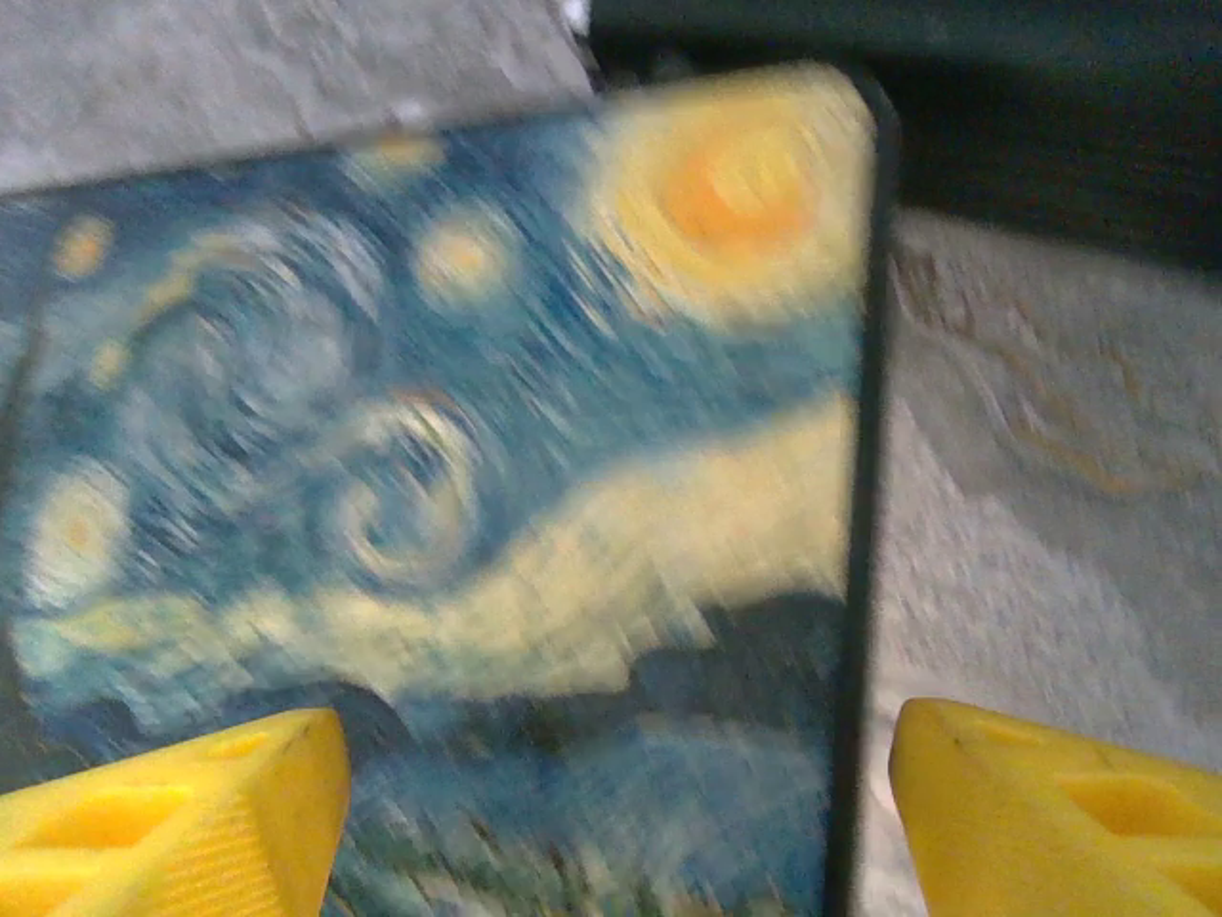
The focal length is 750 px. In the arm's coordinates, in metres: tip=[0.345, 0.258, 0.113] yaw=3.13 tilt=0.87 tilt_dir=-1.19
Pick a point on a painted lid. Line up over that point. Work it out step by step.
Painted lid: pixel (440, 478)
Going straight down, the gripper lands at: (656, 739)
Offset right in the picture ≈ -0.036 m
Offset up in the picture ≈ 0.043 m
Picture right, in the arm's axes = (cos(yaw), sin(yaw)) = (cos(3.13), sin(3.13)) = (-1.000, 0.012)
Picture up, in the arm's axes = (-sin(yaw), cos(yaw)) = (-0.012, -1.000)
Move = offset right · picture right + offset up · picture up = -0.036 · (-1.000, 0.012) + 0.043 · (-0.012, -1.000) = (0.035, -0.043) m
Target = tip + move = (0.345, 0.258) + (0.035, -0.043) = (0.380, 0.215) m
Length of the move = √(0.035² + (-0.043)²) = 0.055 m
Lined up before moving (within 0.02 m)? 0.055 ≥ 0.02, so no
